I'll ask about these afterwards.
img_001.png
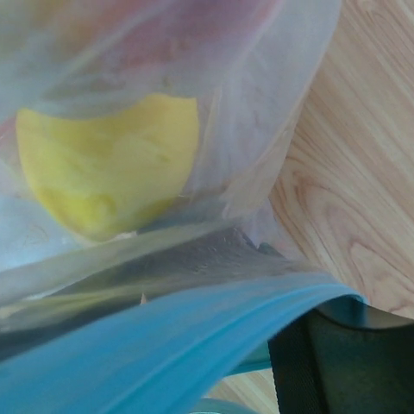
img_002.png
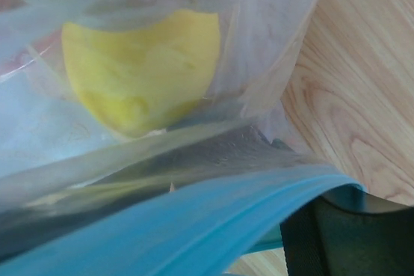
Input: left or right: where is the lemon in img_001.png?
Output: left
